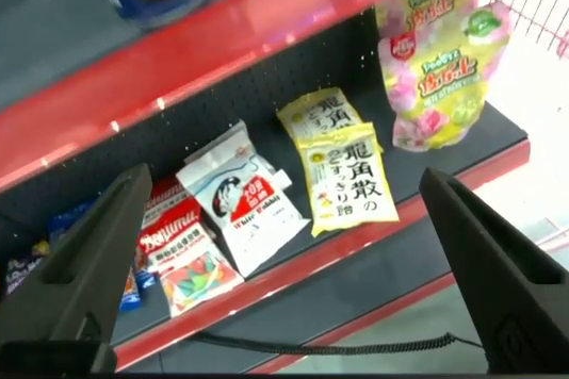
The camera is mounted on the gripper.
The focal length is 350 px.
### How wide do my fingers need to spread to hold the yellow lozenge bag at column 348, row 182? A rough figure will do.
12 centimetres

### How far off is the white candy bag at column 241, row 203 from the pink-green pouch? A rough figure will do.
35 centimetres

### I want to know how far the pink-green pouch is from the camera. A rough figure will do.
49 centimetres

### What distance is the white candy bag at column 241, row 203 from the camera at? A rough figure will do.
58 centimetres

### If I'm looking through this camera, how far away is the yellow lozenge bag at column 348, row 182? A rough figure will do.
57 centimetres

